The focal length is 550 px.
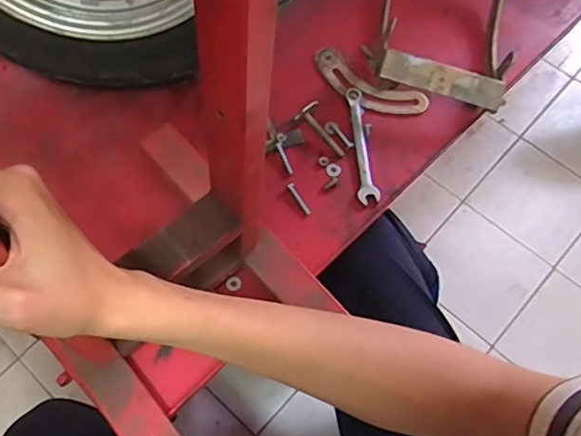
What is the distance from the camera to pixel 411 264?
0.621m

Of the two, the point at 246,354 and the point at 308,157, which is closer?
the point at 246,354

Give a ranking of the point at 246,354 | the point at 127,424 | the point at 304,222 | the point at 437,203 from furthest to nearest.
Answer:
the point at 437,203 > the point at 304,222 > the point at 127,424 > the point at 246,354

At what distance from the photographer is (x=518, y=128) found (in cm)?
127.3

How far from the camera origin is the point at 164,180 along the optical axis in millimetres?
541

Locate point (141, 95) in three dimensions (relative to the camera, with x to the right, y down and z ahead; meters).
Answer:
(-0.168, -0.137, 0.603)

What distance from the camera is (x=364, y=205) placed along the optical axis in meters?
0.573

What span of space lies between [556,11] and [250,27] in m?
0.595

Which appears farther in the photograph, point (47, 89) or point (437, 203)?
point (437, 203)

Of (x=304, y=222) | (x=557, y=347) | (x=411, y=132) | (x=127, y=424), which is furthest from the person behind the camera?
(x=557, y=347)

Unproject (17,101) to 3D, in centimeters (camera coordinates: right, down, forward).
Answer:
(-31.5, -13.5, 60.1)

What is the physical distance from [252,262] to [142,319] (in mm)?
219

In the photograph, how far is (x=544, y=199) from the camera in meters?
1.199

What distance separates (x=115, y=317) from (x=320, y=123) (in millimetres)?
385

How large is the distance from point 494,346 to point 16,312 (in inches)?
38.30

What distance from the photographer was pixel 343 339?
1.104 feet

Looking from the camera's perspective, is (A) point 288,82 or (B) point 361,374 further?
(A) point 288,82

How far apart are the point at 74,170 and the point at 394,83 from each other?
1.167ft

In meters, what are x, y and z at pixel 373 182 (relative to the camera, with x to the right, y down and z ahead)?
(0.080, -0.036, 0.579)

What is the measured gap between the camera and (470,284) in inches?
43.17

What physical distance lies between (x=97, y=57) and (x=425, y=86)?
1.111ft

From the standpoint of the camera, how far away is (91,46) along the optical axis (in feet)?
1.792

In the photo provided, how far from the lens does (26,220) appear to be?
0.243 metres
